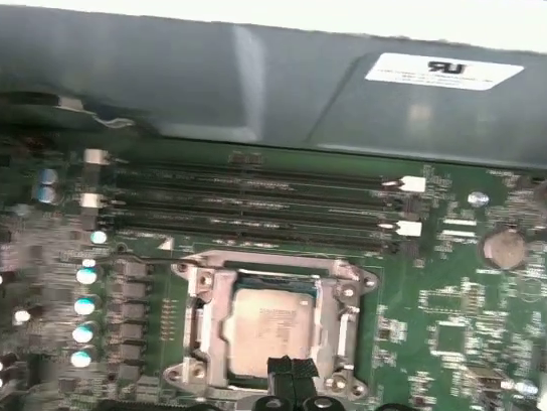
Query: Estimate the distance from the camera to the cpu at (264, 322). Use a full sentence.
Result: The camera sees the cpu at (264, 322) at a depth of 19.6 cm.
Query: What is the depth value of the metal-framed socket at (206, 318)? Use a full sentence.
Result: The distance between the lens and the metal-framed socket at (206, 318) is 19.6 cm.
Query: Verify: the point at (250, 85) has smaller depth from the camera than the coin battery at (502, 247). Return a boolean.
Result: True
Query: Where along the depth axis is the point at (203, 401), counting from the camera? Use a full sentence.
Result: By my estimate, the point at (203, 401) is 20.2 cm from the camera.
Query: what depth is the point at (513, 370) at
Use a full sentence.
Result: The estimated depth of the point at (513, 370) from the camera is 20.7 cm.
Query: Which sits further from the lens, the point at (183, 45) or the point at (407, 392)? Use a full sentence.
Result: Of the point at (407, 392) and the point at (183, 45), the more remote from the camera is the point at (407, 392).
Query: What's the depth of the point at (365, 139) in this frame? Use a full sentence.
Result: The point at (365, 139) has a depth from the camera of 17.9 cm.
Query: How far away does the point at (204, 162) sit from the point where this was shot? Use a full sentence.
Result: Looking through the camera, the point at (204, 162) is about 20.4 cm away.
